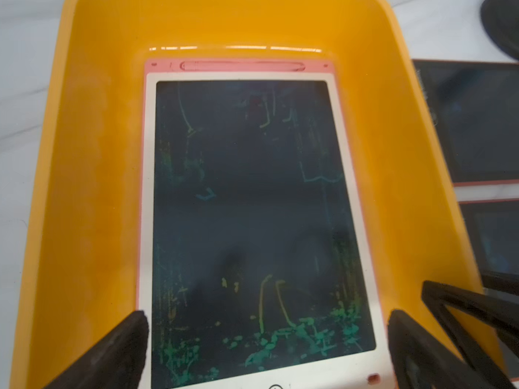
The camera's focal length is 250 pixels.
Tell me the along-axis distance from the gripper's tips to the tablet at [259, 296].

0.071 metres.

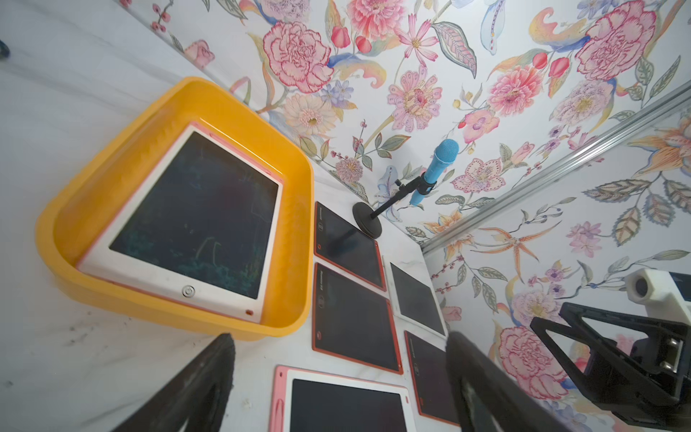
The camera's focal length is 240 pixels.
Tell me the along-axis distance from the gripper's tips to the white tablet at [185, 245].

0.181 metres.

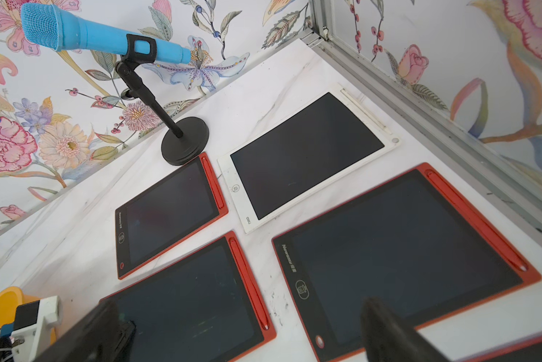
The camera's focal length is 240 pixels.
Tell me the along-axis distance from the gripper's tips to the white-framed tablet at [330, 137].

0.316 metres.

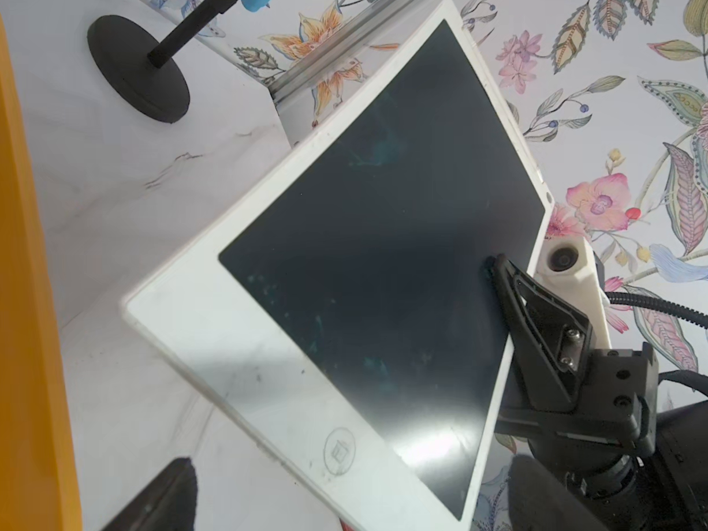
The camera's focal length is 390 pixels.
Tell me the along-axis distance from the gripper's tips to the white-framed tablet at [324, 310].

0.042 metres.

